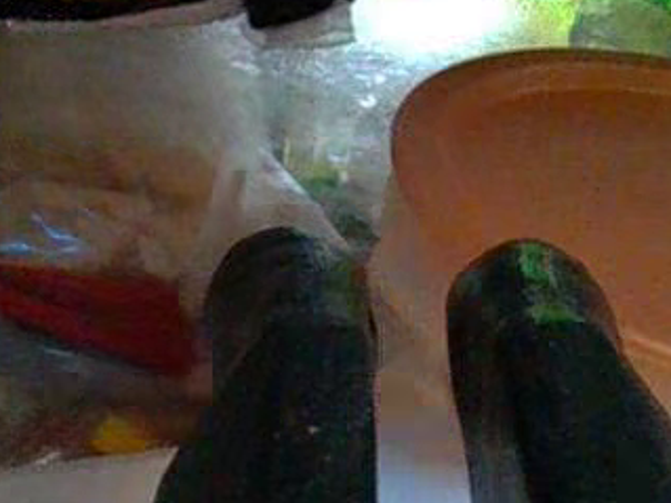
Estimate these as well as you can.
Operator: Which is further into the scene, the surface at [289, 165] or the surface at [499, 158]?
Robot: the surface at [289, 165]
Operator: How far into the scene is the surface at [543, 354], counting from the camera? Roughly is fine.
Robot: 0.07 m
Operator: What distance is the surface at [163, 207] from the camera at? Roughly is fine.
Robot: 0.41 m
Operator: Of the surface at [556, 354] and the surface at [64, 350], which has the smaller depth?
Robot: the surface at [556, 354]
